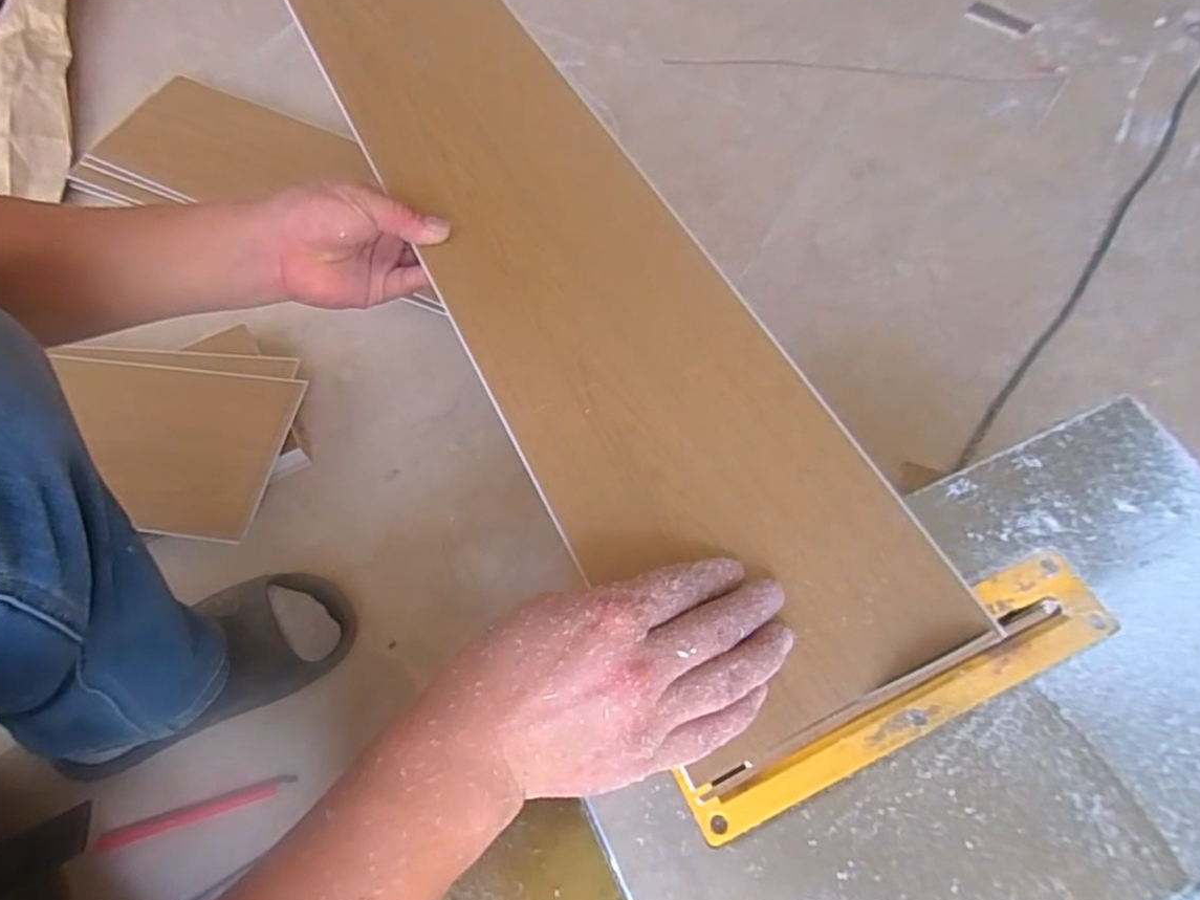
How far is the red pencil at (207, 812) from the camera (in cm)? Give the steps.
Edge pixels: (92, 847), (297, 778)
Actual size parallel to the image plane ≈ 18.4 cm
Apparent size = sqrt((297 - 92)^2 + (847 - 778)^2) = 216 px
Focal length ≈ 680 px
Depth = focal length * actual size / apparent size = 680 * 18.4 / 216 = 57.9 cm
